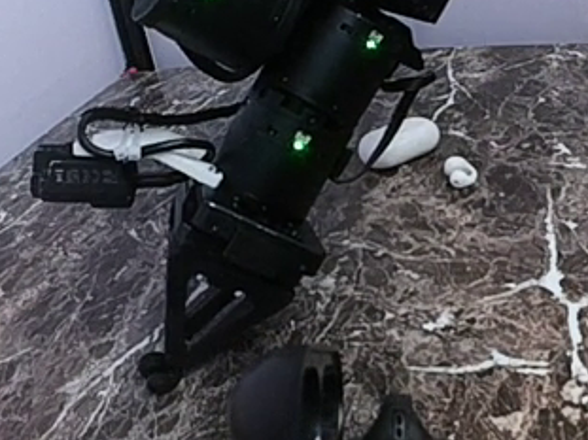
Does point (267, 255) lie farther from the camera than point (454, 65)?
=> Nope
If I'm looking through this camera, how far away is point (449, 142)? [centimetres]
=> 51.1 cm
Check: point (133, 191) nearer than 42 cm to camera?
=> Yep
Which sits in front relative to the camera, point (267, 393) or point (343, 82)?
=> Point (267, 393)
